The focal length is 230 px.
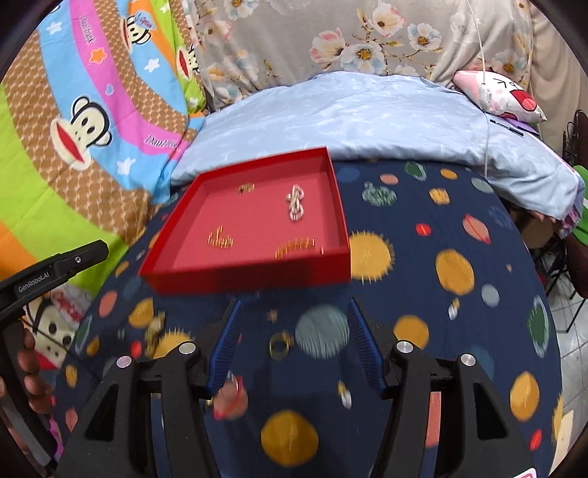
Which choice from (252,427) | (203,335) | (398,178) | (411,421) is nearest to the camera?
(411,421)

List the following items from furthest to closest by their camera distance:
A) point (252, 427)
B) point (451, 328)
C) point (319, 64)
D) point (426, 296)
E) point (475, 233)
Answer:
point (319, 64) > point (475, 233) > point (426, 296) > point (451, 328) > point (252, 427)

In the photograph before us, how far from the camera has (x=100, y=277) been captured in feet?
1.007

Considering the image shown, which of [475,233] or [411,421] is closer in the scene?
[411,421]

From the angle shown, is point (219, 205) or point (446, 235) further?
point (219, 205)

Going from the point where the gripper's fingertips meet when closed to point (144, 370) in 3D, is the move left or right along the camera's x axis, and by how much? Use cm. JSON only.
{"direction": "left", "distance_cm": 5.8}

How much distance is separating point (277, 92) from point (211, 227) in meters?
0.875

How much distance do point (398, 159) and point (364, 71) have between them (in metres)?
0.833

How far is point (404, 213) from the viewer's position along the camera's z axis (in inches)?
10.85

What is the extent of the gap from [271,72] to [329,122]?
0.730 meters

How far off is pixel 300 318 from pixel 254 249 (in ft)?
0.376

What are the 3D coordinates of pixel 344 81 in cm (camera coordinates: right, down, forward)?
(22.5, -75.6, 81.5)

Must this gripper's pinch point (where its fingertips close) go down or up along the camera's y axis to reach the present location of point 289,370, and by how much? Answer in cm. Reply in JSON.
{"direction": "down", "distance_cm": 6.9}

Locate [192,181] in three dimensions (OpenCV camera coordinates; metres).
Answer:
(-0.237, -0.153, 0.472)

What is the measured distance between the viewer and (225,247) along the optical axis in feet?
0.976

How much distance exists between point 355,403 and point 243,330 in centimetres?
12.5

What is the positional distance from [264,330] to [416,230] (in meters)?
0.209

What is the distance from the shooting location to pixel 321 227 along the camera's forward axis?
0.285 meters

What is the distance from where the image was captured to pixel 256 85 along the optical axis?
95.2cm

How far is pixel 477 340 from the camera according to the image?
0.146m

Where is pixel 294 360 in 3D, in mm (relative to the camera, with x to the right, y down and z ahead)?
(-1, 97, 181)

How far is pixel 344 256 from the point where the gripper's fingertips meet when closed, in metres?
0.080

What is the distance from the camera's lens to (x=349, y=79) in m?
0.815

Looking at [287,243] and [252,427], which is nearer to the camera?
[252,427]

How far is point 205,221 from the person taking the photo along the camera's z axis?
1.157 feet

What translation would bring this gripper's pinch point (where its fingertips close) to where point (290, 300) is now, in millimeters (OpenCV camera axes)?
(-6, 16, 92)

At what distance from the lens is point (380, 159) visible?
38.4cm
